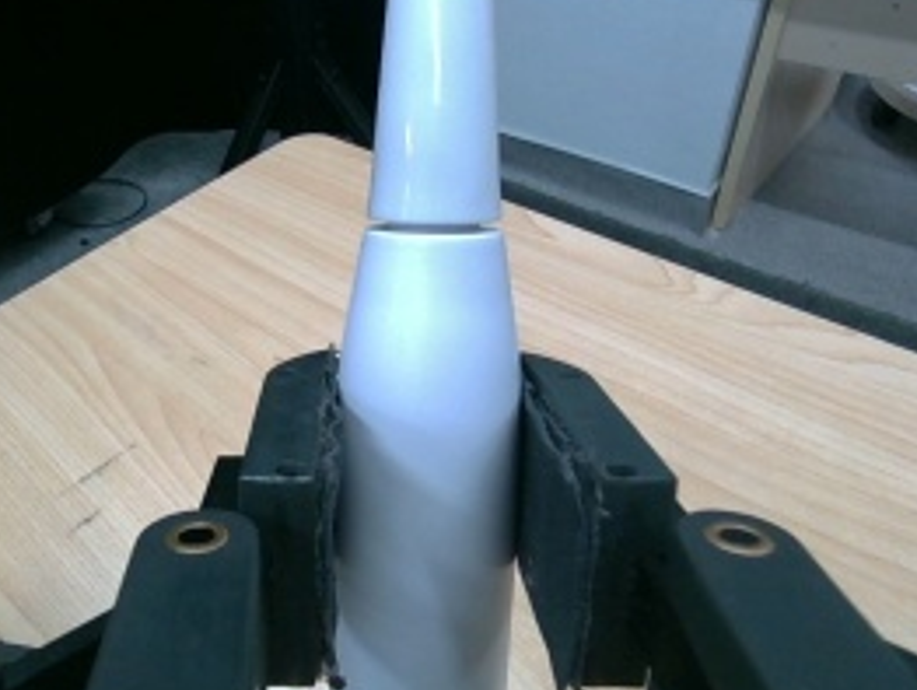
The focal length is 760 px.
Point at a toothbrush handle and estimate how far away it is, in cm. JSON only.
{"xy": [428, 457], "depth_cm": 8.7}
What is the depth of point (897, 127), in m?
1.530
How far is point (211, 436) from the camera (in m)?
0.345
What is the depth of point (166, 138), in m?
1.785
